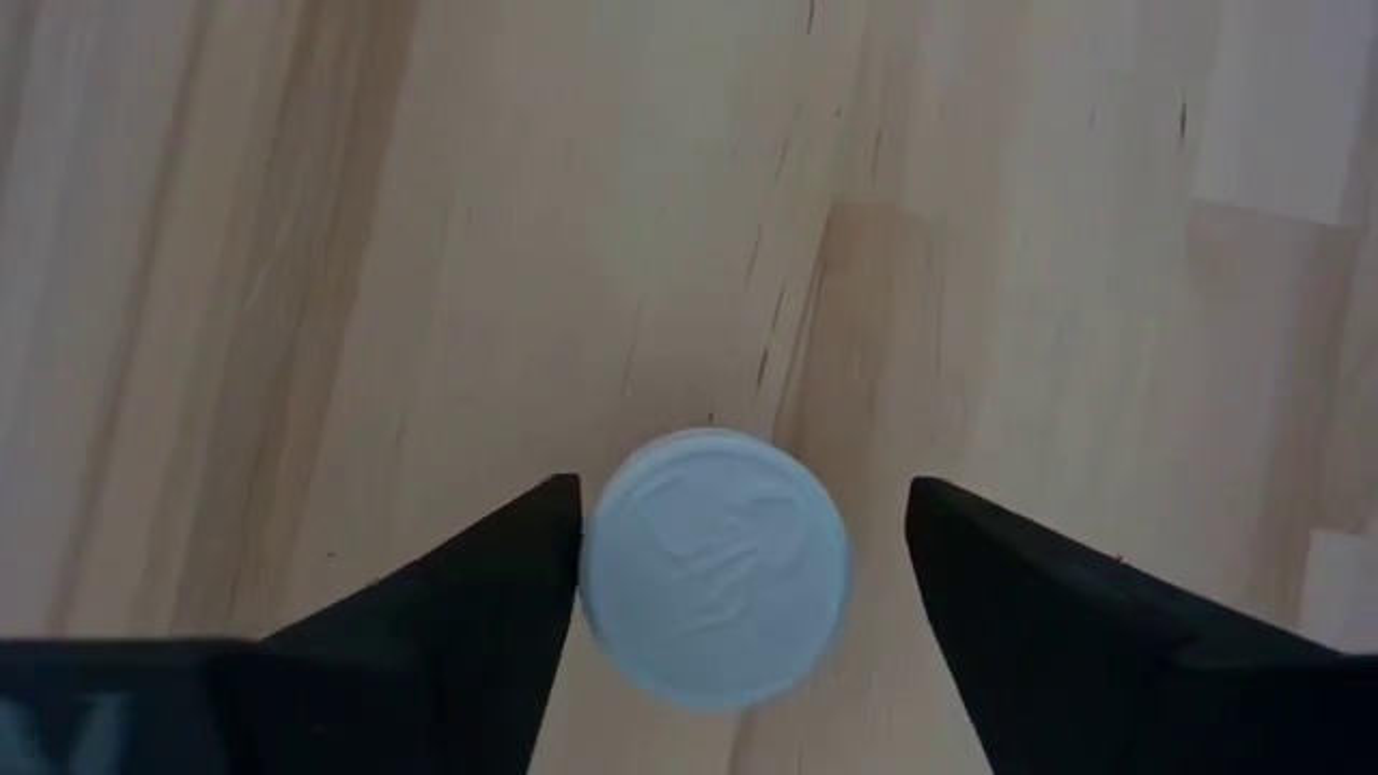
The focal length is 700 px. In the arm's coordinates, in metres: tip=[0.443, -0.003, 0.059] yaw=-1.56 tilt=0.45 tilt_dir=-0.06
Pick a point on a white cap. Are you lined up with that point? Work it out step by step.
White cap: at (715, 565)
Spot straight below the gripper: (758, 516)
Error right in the picture ~ -0.007 m
Error up in the picture ~ -0.006 m
Picture right, in the arm's axes = (cos(yaw), sin(yaw)) = (cos(-1.56), sin(-1.56)) = (0.011, -1.000)
Picture up, in the arm's axes = (-sin(yaw), cos(yaw)) = (1.000, 0.011)
Move = error right * picture right + error up * picture up = -0.007 * (0.011, -1.000) + (-0.006) * (1.000, 0.011) = (-0.006, 0.007) m
Target = tip + move = (0.443, -0.003) + (-0.006, 0.007) = (0.437, 0.004) m
Length of the move = sqrt((-0.006)**2 + 0.007**2) = 0.009 m
Lined up (within 0.02 m)? 0.009 < 0.02, so yes
